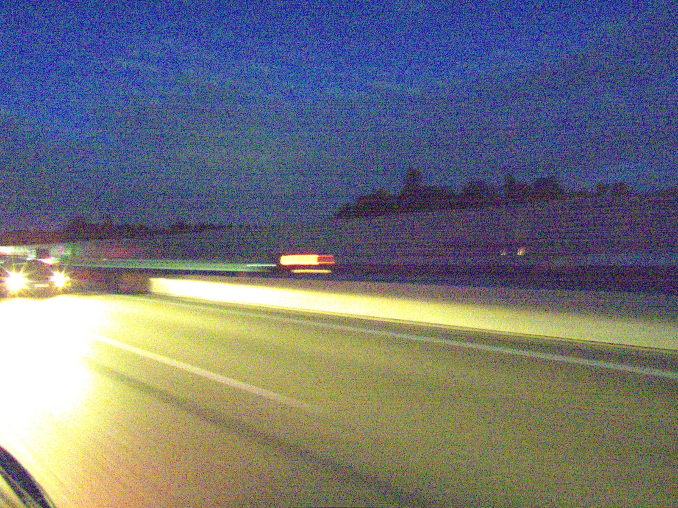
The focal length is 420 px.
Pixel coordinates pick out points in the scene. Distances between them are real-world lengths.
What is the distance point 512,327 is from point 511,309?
31 centimetres

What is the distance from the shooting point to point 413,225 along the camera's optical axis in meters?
31.6

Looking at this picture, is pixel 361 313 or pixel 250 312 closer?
pixel 361 313

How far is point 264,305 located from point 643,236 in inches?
817

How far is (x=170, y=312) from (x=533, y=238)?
2181 centimetres

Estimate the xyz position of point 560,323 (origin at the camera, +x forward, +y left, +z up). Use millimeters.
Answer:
(6991, -3685, -1122)

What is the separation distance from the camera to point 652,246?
21775mm

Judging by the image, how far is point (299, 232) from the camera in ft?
132

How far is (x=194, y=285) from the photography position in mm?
15342

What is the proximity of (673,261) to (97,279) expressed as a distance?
96.5 feet

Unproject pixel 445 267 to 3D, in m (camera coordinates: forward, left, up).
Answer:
(28.33, -7.18, -0.89)

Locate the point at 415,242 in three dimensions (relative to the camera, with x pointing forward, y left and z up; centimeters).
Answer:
(3144, -573, 84)

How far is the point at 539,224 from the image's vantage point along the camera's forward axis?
1003 inches

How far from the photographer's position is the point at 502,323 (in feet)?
24.9

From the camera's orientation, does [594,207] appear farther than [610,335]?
Yes

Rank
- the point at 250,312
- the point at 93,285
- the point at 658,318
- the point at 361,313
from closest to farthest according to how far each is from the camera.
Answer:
the point at 658,318 < the point at 361,313 < the point at 250,312 < the point at 93,285

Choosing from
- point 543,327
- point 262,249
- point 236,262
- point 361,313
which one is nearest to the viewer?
point 543,327

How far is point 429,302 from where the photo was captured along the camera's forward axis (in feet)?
28.6

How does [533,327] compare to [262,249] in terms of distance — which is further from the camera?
[262,249]

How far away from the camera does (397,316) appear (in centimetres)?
912

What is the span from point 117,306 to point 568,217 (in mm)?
23376

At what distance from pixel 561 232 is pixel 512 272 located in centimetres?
366

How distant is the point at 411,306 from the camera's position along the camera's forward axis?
9.00 metres
